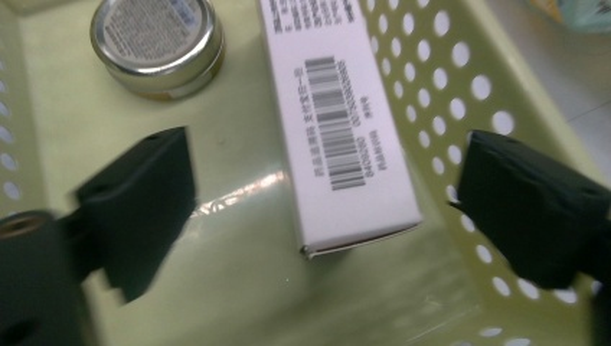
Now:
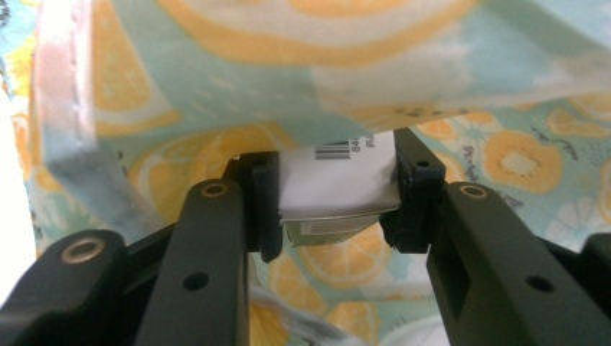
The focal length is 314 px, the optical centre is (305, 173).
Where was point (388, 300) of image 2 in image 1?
out of view
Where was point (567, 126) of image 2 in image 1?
out of view
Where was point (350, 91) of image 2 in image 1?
out of view
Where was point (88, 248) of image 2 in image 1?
on the gripper
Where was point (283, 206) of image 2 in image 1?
moved
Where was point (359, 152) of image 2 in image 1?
moved
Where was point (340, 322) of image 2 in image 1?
out of view
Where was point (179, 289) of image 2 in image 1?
on the gripper
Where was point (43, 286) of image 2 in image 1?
on the gripper
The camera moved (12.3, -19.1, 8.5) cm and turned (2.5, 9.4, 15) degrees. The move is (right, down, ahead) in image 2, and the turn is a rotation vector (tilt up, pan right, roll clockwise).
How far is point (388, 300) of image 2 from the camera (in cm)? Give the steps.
Same point in image 1: out of view, so can't triangulate
Depth by eye ≈ 15.6 cm
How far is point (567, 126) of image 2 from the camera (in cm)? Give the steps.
Same point in image 1: out of view, so can't triangulate
Depth by eye ≈ 19.9 cm
